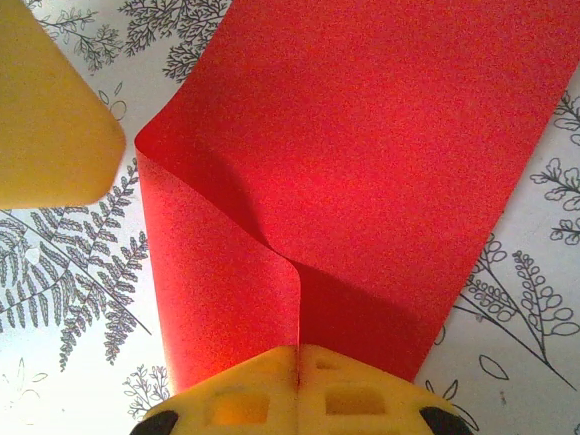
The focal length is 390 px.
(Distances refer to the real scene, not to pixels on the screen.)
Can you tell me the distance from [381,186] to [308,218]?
20 mm

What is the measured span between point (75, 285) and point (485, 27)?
0.14 meters

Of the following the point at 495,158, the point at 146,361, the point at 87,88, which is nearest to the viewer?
the point at 87,88

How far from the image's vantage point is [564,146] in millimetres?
86

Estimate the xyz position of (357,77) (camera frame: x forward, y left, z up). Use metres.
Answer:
(0.104, -0.018, 0.037)

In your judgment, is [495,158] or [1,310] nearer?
[495,158]

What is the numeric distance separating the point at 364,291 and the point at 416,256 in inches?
0.58

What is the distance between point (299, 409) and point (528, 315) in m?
0.05

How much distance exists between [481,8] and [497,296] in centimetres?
7.0

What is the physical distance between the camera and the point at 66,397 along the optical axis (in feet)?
0.39

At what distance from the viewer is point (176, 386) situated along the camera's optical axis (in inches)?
4.20

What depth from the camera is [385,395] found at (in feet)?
0.23

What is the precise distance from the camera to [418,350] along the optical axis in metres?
0.09

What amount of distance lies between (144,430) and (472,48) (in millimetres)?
105

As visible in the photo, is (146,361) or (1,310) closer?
(146,361)

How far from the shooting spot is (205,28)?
0.419ft

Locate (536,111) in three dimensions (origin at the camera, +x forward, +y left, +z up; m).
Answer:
(0.088, -0.056, 0.024)

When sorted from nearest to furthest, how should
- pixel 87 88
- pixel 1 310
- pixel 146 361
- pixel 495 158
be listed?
pixel 87 88 < pixel 495 158 < pixel 146 361 < pixel 1 310

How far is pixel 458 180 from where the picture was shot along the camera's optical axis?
0.09m

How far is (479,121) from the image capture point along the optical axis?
9.1 centimetres

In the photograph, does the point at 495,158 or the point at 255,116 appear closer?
the point at 495,158

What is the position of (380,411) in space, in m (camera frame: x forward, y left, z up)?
(0.071, -0.016, -0.035)

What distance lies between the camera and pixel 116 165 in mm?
78
